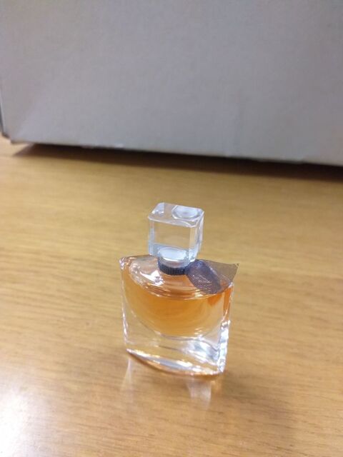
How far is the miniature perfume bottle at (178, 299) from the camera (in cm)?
10.7
